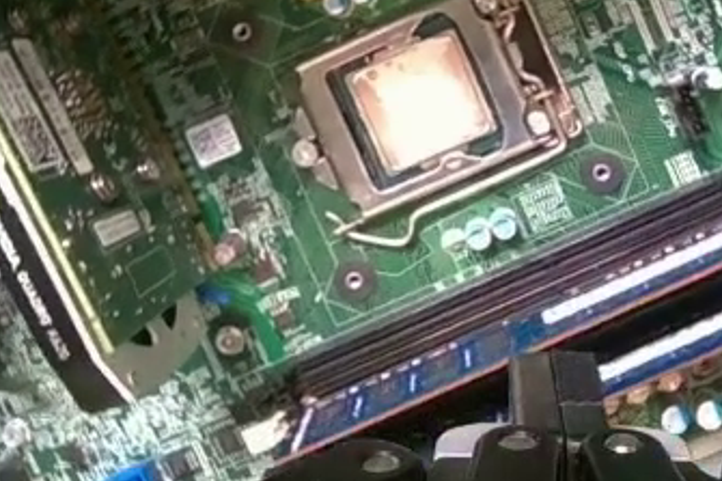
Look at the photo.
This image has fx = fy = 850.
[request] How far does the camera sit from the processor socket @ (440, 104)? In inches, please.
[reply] Approximately 9.1 inches.
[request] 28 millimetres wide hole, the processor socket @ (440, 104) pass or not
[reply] No.
